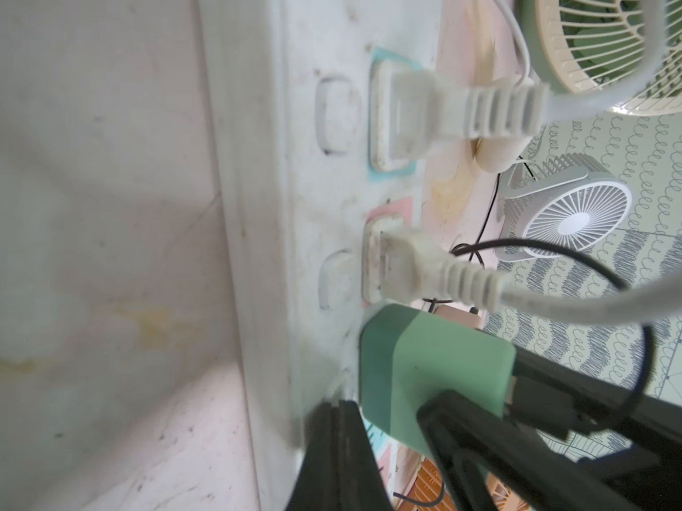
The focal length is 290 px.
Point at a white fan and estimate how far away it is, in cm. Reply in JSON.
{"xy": [568, 206], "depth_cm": 36.2}
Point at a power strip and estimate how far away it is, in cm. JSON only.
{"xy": [292, 53], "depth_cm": 5.6}
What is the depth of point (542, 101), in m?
0.07
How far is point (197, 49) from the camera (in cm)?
6.7
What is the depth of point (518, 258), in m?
0.44
